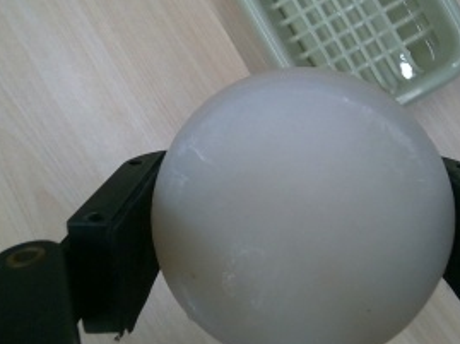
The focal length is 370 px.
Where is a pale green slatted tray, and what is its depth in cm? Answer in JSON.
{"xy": [351, 9], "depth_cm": 19.1}
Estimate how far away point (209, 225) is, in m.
0.076
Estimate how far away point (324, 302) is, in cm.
7.5
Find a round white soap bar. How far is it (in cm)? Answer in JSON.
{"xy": [303, 214], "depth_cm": 7.3}
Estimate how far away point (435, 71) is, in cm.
16.8
